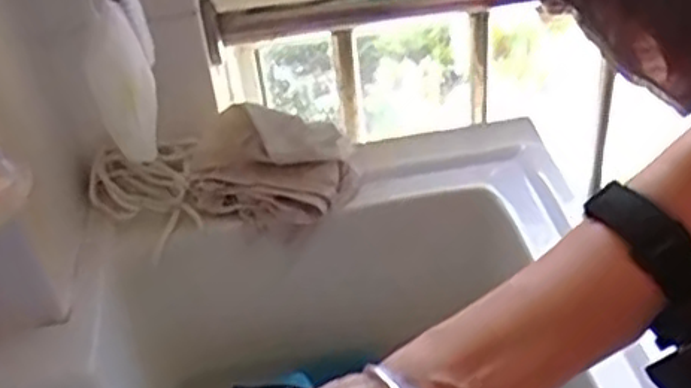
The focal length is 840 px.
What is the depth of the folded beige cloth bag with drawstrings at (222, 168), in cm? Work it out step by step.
Edges: (88, 193), (351, 156)
Real size ≈ 22.7 cm
Apparent size = √((351 - 88)² + (193 - 156)²) = 266 px
Distance = focal length × real size / apparent size = 840 × 22.7 / 266 = 71.7 cm
